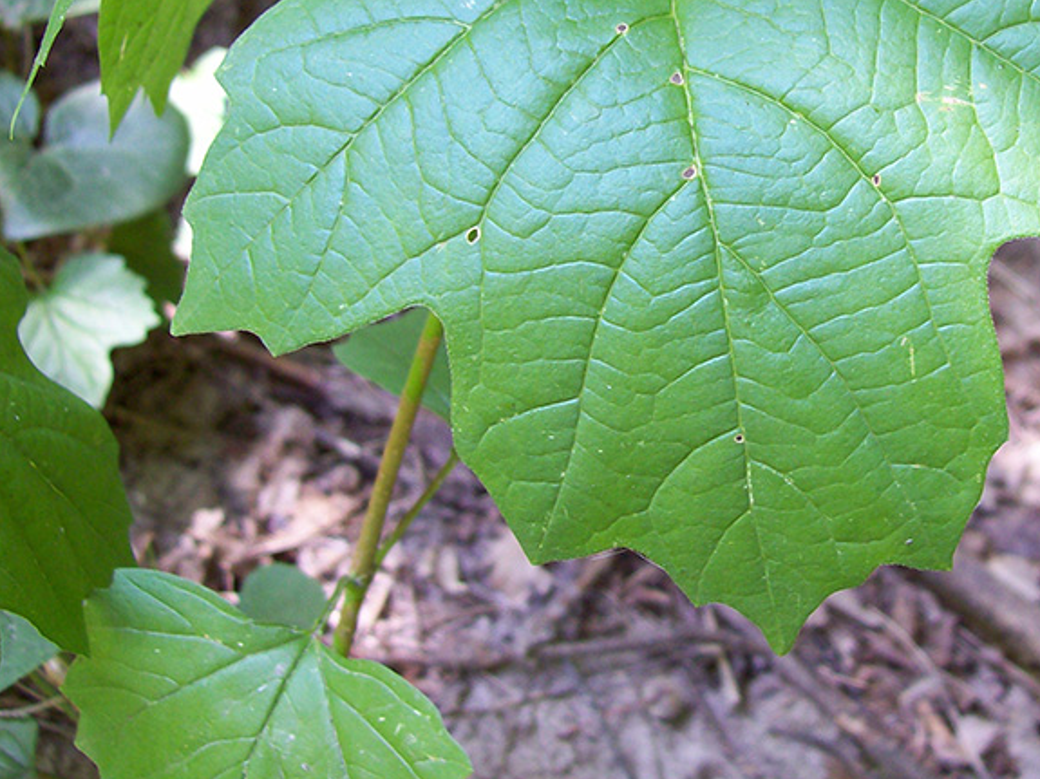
Prompt: How far does the camera sit from the green stem near (384,485)?
Response: 160 mm

